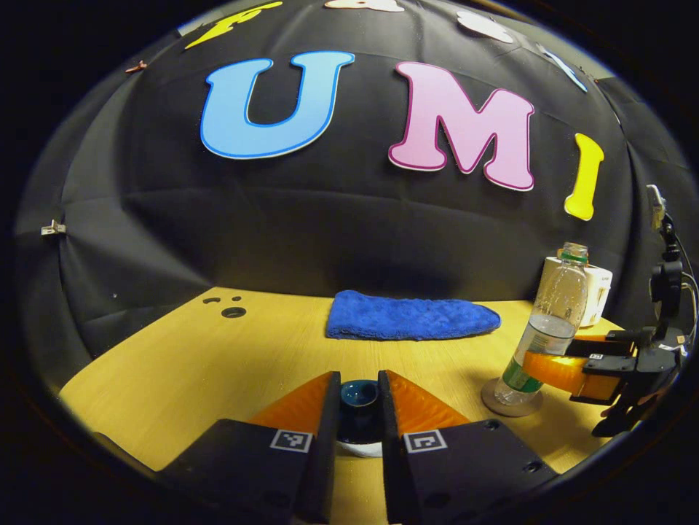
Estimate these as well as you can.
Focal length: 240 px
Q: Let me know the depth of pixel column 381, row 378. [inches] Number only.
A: 5.0
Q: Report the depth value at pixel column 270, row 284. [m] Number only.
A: 0.551
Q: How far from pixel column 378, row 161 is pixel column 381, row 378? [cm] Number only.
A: 41.6
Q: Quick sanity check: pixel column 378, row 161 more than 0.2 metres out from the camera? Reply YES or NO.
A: YES
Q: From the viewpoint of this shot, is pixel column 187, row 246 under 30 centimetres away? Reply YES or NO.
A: NO
